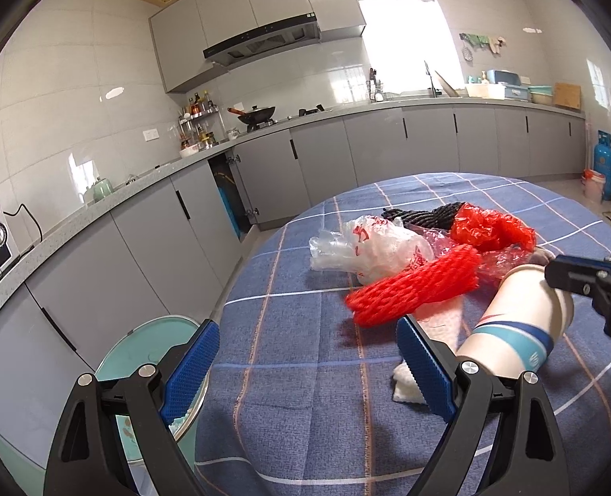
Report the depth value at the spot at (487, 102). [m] It's about 1.245 meters away.
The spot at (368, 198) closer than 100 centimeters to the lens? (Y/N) Y.
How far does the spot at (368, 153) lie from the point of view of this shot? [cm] 160.9 centimeters or so.
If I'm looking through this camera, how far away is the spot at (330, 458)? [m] 0.102 meters.
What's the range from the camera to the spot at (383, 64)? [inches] Its depth is about 66.1 inches.
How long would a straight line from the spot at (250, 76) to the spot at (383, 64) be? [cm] I'd say 121.9 centimeters.
